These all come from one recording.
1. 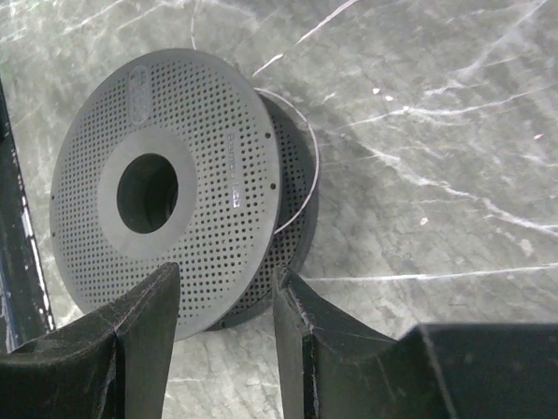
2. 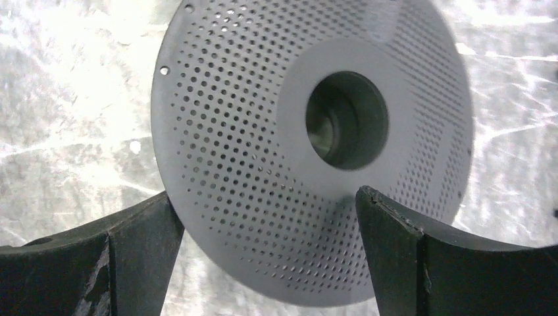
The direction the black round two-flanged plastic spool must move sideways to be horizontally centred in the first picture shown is right.
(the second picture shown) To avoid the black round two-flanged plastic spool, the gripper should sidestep left.
